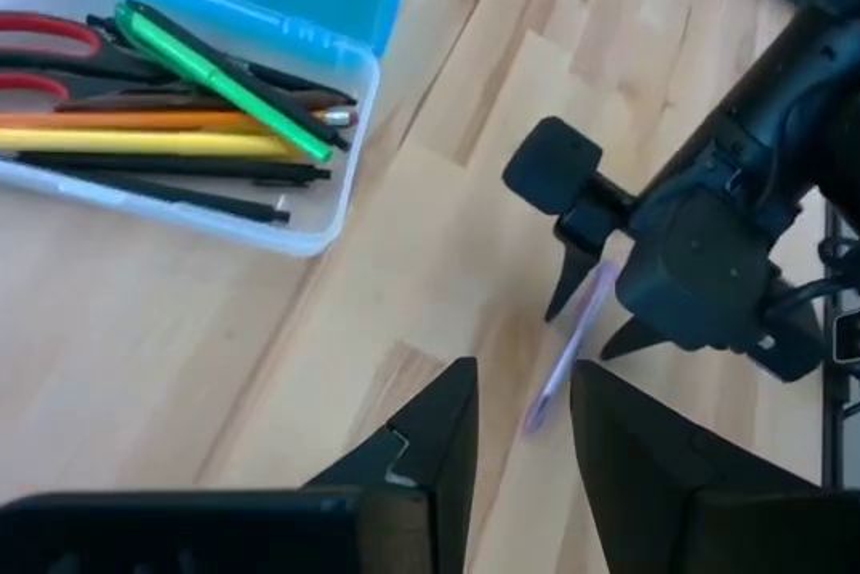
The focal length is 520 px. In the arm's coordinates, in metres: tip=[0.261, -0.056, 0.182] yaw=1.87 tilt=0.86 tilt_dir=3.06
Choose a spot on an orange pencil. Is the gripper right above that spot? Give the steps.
Orange pencil: pixel (106, 119)
Spot straight below the gripper: (355, 470)
Offset right in the image ≈ -0.148 m
Offset up in the image ≈ 0.162 m
Image right, in the arm's axes = (cos(yaw), sin(yaw)) = (cos(1.87), sin(1.87)) = (-0.295, 0.956)
Image up, in the arm's axes = (-sin(yaw), cos(yaw)) = (-0.956, -0.295)
Move = offset right * image right + offset up * image up = -0.148 * (-0.295, 0.956) + 0.162 * (-0.956, -0.295) = (-0.111, -0.189) m
New position = tip + move = (0.261, -0.056) + (-0.111, -0.189) = (0.150, -0.245) m
Length of the move = sqrt((-0.111)^2 + (-0.189)^2) = 0.219 m
Lined up (within 0.02 m)? 0.219 >= 0.02, so no
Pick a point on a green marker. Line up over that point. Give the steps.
Green marker: pixel (228, 80)
Spot straight below the gripper: (355, 470)
Offset right in the image ≈ -0.097 m
Offset up in the image ≈ 0.197 m
Image right, in the arm's axes = (cos(yaw), sin(yaw)) = (cos(1.87), sin(1.87)) = (-0.295, 0.956)
Image up, in the arm's axes = (-sin(yaw), cos(yaw)) = (-0.956, -0.295)
Move = offset right * image right + offset up * image up = -0.097 * (-0.295, 0.956) + 0.197 * (-0.956, -0.295) = (-0.160, -0.151) m
New position = tip + move = (0.261, -0.056) + (-0.160, -0.151) = (0.101, -0.207) m
Length of the move = sqrt((-0.160)^2 + (-0.151)^2) = 0.220 m
Lined up to begin with (within 0.02 m)? 0.220 >= 0.02, so no
